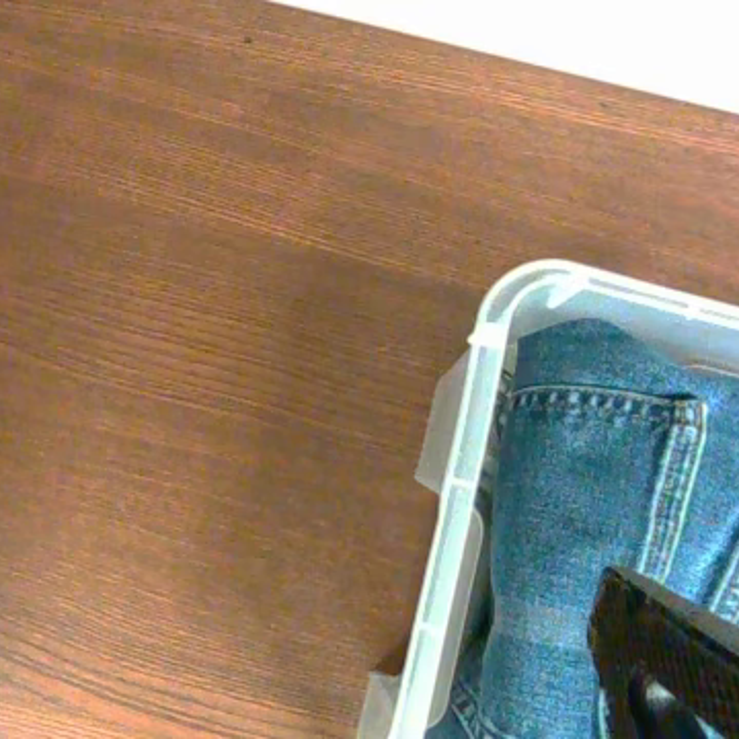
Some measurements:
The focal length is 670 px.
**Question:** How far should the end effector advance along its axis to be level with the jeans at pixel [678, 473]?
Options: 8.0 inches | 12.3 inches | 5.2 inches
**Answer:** 5.2 inches

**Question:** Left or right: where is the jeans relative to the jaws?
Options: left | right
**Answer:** right

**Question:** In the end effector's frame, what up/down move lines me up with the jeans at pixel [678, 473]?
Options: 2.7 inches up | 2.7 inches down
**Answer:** 2.7 inches down

